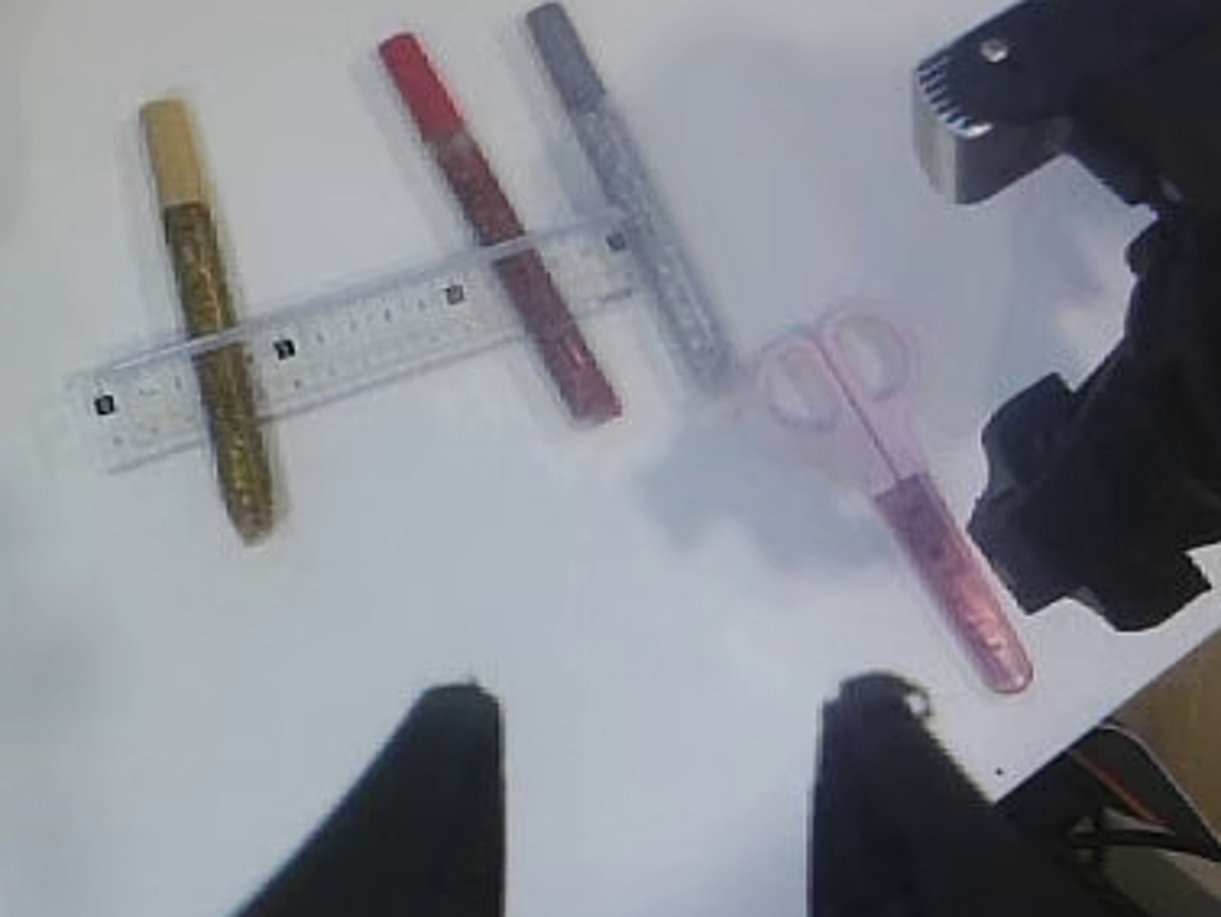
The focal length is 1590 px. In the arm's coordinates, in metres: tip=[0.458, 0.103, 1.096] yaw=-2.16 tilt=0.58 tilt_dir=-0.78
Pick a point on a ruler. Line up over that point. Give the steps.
Ruler: at (354, 328)
Spot straight below the gripper: (504, 720)
Error right in the image ≈ -0.045 m
Error up in the image ≈ 0.109 m
Image right, in the arm's axes = (cos(yaw), sin(yaw)) = (cos(-2.16), sin(-2.16)) = (-0.556, -0.831)
Image up, in the arm's axes = (-sin(yaw), cos(yaw)) = (0.831, -0.556)
Move = error right × image right + error up × image up = -0.045 × (-0.556, -0.831) + 0.109 × (0.831, -0.556) = (0.116, -0.023) m
Goal = tip + move = (0.458, 0.103) + (0.116, -0.023) = (0.574, 0.080) m
Length of the move = √(0.116² + (-0.023)²) = 0.118 m
Lined up already (within 0.02 m)? 0.118 ≥ 0.02, so no
